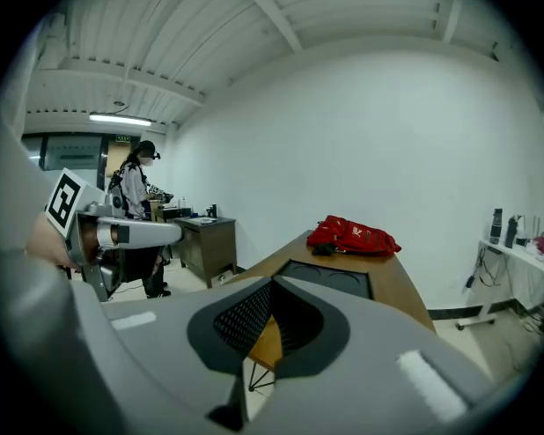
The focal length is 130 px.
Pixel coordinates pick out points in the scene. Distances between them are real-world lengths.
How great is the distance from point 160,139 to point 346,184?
13.831ft

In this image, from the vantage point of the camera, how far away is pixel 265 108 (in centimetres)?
118.4

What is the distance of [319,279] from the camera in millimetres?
313

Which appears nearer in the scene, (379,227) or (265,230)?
(379,227)

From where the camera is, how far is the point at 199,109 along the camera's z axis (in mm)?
1893

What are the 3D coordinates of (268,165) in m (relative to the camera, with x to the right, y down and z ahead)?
(-0.040, -0.517, 1.257)

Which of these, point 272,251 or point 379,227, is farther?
point 272,251

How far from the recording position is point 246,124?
52.98 inches

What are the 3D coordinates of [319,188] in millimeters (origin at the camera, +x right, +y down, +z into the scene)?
(387, -238, 1021)

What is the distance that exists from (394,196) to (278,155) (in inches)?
40.13

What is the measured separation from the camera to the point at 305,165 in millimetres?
1062

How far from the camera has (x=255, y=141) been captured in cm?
130.3

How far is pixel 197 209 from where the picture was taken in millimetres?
2084

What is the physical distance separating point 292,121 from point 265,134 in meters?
0.311

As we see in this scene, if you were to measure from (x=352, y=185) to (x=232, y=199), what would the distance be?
4.224ft

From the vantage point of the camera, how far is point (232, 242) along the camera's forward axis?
1.599 meters

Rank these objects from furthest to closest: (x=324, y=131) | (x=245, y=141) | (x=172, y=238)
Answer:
(x=245, y=141) → (x=324, y=131) → (x=172, y=238)

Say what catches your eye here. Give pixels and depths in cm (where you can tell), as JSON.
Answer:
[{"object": "box", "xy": [331, 276], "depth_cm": 31.9}, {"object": "person", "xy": [140, 190]}]
